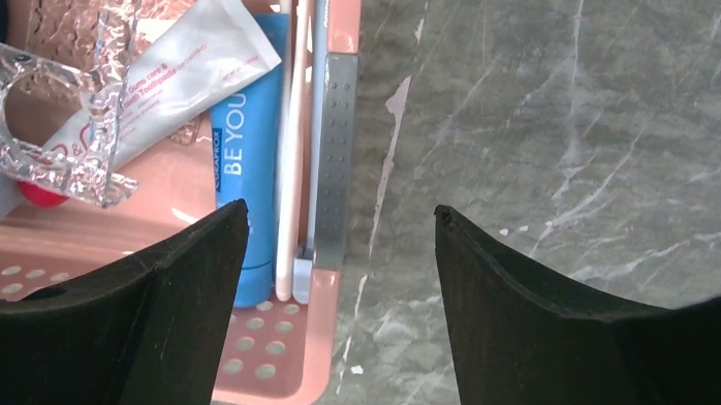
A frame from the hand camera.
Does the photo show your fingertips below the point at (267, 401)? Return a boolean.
False
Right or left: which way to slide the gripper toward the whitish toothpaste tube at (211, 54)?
left
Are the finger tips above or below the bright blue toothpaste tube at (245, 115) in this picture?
Below
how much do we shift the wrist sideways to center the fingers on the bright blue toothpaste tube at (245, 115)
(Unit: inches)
left 1.9
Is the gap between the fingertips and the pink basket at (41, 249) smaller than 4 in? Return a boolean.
False
